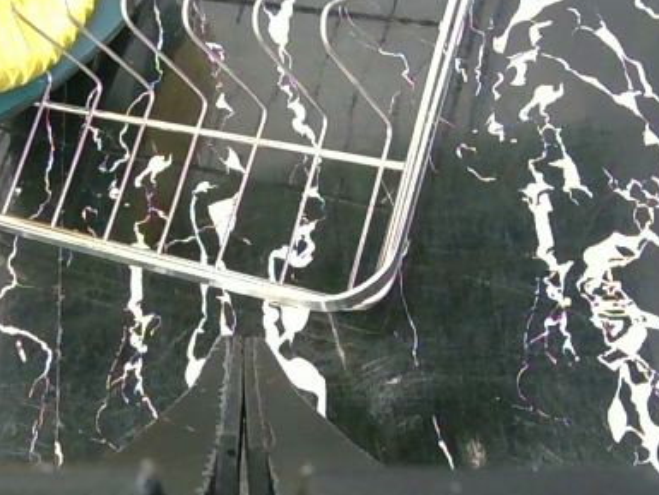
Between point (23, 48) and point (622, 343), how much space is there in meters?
0.29

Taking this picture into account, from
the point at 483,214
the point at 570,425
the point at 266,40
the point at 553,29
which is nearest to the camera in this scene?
the point at 570,425

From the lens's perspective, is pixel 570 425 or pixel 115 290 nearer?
pixel 570 425

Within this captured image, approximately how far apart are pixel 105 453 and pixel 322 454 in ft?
0.09

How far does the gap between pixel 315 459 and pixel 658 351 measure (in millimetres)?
239

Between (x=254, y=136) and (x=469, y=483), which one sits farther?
(x=254, y=136)

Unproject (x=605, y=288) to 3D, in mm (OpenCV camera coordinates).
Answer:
(113, 17, 292)

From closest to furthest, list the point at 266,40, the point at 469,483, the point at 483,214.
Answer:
the point at 469,483, the point at 483,214, the point at 266,40

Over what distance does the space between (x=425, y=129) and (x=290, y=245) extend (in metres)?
0.08

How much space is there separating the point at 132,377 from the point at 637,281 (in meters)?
0.23

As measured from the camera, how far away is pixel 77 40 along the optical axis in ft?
1.09

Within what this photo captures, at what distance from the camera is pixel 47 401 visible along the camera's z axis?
1.029 feet

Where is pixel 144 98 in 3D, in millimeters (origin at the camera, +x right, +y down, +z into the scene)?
(-100, -81, 356)

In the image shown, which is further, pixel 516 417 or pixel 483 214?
pixel 483 214

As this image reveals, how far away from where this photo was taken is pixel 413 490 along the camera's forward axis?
0.04 metres

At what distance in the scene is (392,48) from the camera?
0.34 meters

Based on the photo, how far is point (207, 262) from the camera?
0.32 m

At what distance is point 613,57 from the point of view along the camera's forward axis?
322mm

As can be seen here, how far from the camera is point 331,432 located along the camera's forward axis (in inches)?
3.63

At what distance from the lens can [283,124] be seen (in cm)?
33.8

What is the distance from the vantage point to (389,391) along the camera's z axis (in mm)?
292

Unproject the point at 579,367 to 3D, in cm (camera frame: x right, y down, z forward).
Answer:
(10.1, 4.9, 28.4)

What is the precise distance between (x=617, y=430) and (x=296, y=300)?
140mm
